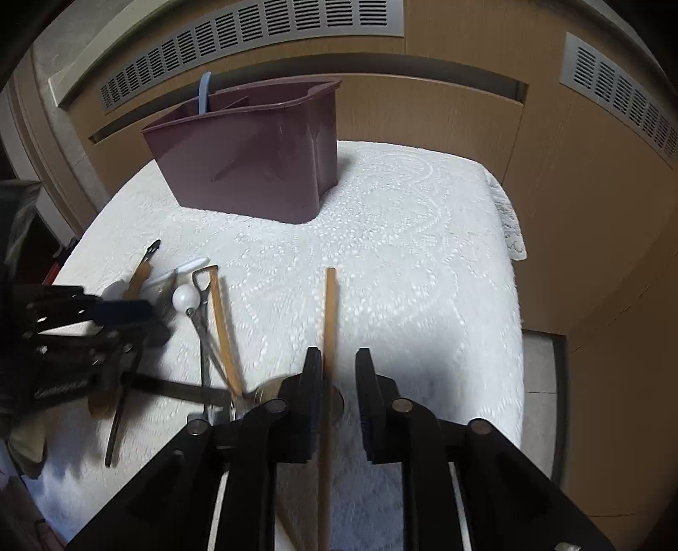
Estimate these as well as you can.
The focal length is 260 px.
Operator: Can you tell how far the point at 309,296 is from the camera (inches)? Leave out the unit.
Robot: 6.8
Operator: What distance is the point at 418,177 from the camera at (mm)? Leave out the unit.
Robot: 247
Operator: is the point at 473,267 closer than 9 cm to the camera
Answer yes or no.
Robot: No.
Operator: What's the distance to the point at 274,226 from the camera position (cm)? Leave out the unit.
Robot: 21.5
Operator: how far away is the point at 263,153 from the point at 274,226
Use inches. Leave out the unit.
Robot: 2.7
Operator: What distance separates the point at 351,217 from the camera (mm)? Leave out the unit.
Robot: 215
